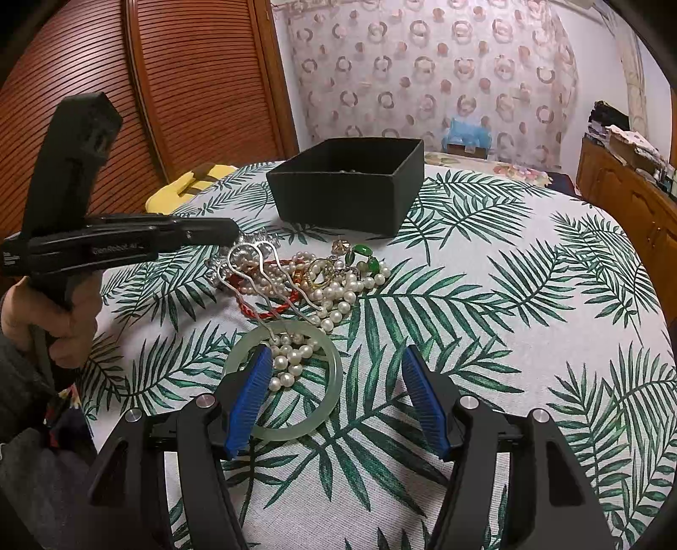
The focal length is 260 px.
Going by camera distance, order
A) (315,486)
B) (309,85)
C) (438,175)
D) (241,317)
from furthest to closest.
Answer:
(309,85), (438,175), (241,317), (315,486)

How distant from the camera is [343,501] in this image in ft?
0.286

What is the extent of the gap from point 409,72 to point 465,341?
6.995 ft

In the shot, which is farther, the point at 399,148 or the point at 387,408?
the point at 399,148

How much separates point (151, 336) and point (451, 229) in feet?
0.916

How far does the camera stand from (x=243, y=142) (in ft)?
3.495

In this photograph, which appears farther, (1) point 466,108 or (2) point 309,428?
(1) point 466,108

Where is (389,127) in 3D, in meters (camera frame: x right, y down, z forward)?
(0.425, -1.286, 1.822)

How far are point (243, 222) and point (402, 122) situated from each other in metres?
2.003

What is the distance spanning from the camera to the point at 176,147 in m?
0.755

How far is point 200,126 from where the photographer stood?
82.3cm

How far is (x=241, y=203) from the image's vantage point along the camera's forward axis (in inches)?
13.22

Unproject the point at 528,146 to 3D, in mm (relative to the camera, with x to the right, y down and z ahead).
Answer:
(1438, -1049, 1353)

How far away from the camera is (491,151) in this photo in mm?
1561

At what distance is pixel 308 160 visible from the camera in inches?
11.09

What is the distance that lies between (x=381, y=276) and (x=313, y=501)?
0.144 metres

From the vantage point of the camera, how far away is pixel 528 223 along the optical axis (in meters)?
0.208
